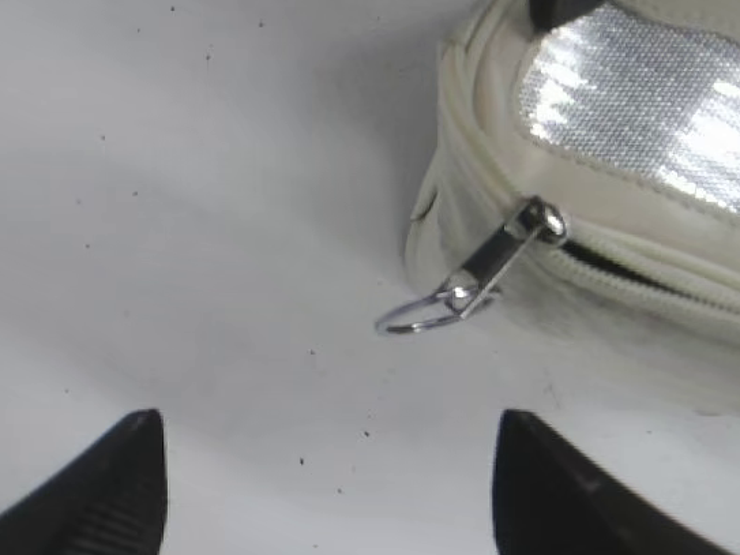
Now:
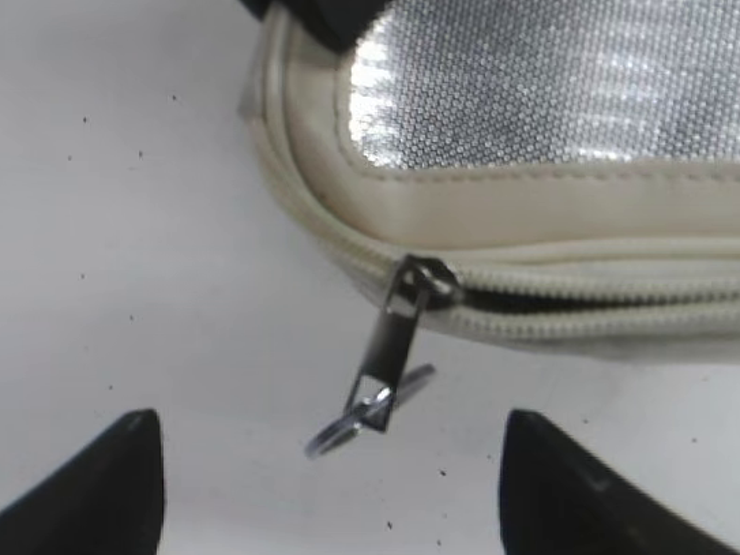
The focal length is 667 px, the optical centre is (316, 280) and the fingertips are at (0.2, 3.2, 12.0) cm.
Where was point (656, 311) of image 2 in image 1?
[699, 305]
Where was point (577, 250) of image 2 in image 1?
[652, 248]
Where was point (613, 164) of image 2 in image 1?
[697, 200]
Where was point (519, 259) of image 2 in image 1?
[612, 235]
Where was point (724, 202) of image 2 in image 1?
out of view
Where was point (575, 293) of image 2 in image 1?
[647, 273]
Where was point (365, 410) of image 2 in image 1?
[454, 299]
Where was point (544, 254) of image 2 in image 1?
[629, 241]
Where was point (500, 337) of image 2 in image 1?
[578, 283]
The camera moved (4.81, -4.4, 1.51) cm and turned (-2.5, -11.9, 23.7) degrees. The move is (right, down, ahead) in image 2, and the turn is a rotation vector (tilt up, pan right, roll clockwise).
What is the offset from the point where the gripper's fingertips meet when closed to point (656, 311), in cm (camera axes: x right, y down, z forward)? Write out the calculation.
In image 1: (699, 305)
Lens distortion: small
With the camera's turn undone = (699, 305) rotated by (2.5, 11.9, -23.7) degrees = (876, 65)
Parallax in y = 65 - 311 = -246 px
Pixels from centre = 65 - 280 = -215 px
Depth = (focal length × move down - pixels from centre × move ahead) / parallax = (667 × (-4.4) - (-215) × 1.51) / (-246) = (-2934.8 - (-324.65)) / (-246) = -2610.15 / (-246) = 10.6 cm
Right of the camera = (x - centre x) × depth / focal length = (656 - 316) × 10.6 / 667 = 5.4 cm
Down from the camera = (y - centre y) × depth / focal length = (311 - 280) × 10.6 / 667 = 0.5 cm
From the fingertips = (right, down, depth) - fingertips = (5.4, 0.5, 10.6) - (0.2, 3.2, 12.0) = (5.2, -2.7, -1.4) cm
Between the fingers? no
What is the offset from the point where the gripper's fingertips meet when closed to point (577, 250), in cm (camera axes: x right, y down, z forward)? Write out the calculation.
In image 1: (652, 248)
Lens distortion: small
With the camera's turn undone = (652, 248) rotated by (2.5, 11.9, -23.7) degrees = (792, 30)
Parallax in y = 30 - 250 = -220 px
Pixels from centre = 30 - 280 = -250 px
Depth = (focal length × move down - pixels from centre × move ahead) / parallax = (667 × (-4.4) - (-250) × 1.51) / (-220) = (-2934.8 - (-377.5)) / (-220) = -2557.3 / (-220) = 11.6 cm
Right of the camera = (x - centre x) × depth / focal length = (577 - 316) × 11.6 / 667 = 4.5 cm
Down from the camera = (y - centre y) × depth / focal length = (250 - 280) × 11.6 / 667 = -0.5 cm
From the fingertips = (right, down, depth) - fingertips = (4.5, -0.5, 11.6) - (0.2, 3.2, 12.0) = (4.3, -3.7, -0.4) cm
Between the fingers? no
